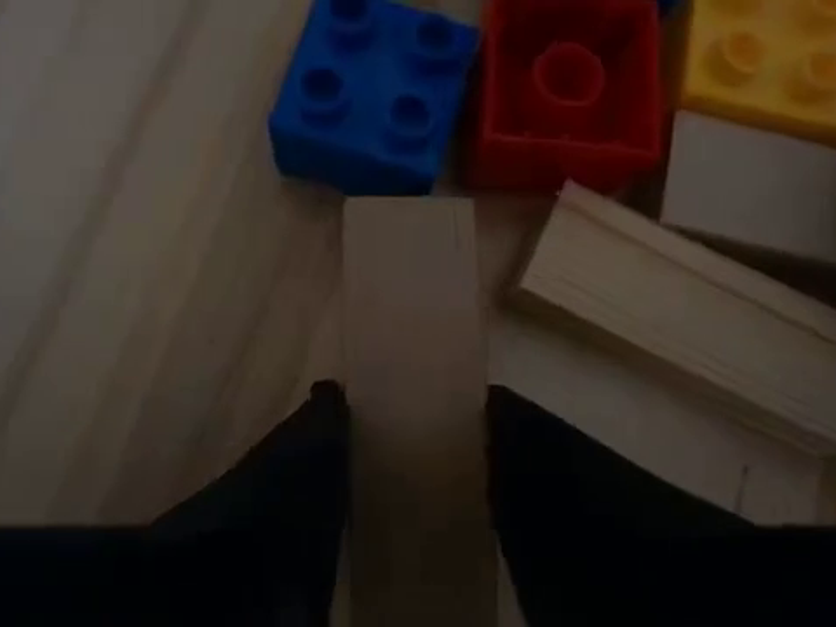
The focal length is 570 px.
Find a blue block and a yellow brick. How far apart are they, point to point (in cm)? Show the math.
Blue block: pixel (361, 121), depth ≈ 9.8 cm
Yellow brick: pixel (803, 67), depth ≈ 10.2 cm
Gap in the image plane ≈ 8.2 cm
Depth gap = 10.2 - 9.8 = 0.4 cm
Total distance = √(gap in the image plane² + depth gap²) = √(8.2² + 0.4²) = 8.2 cm
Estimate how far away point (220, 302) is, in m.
0.110
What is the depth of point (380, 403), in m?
0.097
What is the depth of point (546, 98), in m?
0.095
